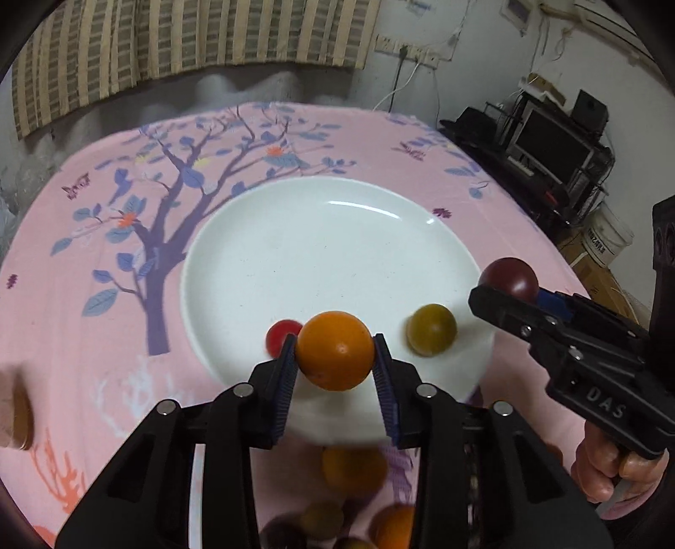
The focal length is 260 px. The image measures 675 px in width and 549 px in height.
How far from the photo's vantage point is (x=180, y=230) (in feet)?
0.758

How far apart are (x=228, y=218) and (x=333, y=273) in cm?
10.6

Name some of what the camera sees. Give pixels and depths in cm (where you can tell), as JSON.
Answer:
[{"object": "dark monitor", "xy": [549, 146]}, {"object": "pink cloth", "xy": [85, 380]}, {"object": "white bucket", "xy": [608, 239]}, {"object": "purple tree", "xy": [156, 270], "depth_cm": 19.7}]

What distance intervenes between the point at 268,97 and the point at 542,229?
1165 millimetres

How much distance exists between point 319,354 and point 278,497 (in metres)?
0.112

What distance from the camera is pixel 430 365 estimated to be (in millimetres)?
184

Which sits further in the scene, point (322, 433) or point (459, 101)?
point (459, 101)

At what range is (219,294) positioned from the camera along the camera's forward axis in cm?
18.5

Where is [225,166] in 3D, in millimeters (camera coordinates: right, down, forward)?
(-149, -153, 310)

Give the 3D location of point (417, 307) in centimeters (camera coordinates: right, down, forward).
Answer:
(7.3, 2.6, 22.0)

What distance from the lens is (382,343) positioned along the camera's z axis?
110 mm

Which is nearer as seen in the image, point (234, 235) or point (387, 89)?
point (234, 235)

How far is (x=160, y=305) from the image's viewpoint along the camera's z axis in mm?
179

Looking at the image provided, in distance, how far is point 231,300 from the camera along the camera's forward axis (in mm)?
189

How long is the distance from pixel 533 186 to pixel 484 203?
72.6cm

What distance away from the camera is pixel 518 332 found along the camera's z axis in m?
0.098

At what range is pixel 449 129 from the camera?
3.333 feet

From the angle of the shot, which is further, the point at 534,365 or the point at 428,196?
the point at 428,196
